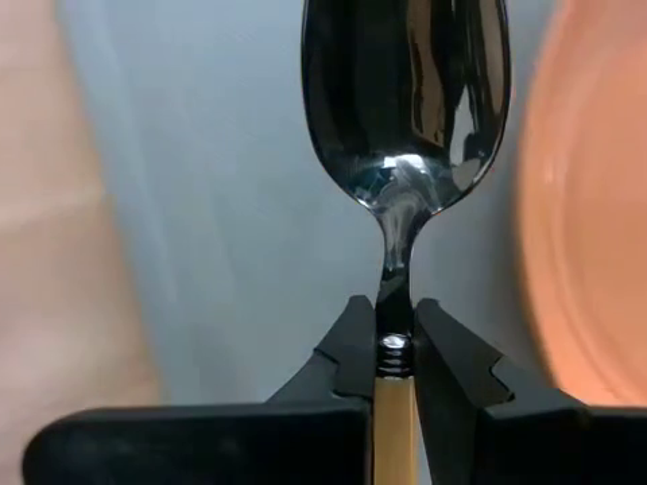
As far as I can tell, the spot at pixel [47, 54] is 4.9 in from the camera.
The direct distance between the spot at pixel [527, 283] and the spot at pixel [47, 54] works out to 6.2 in.
From where the picture was taken, the spot at pixel [146, 384] is about 5.1 in away.
The segment joining the spot at pixel [522, 212] and the spot at pixel [146, 384] has a length of 5.0 in.
Taking depth into account, the spot at pixel [283, 324] and the spot at pixel [479, 196] are 3.0 in apart.
The spot at pixel [522, 212] is at a depth of 5.5 in.
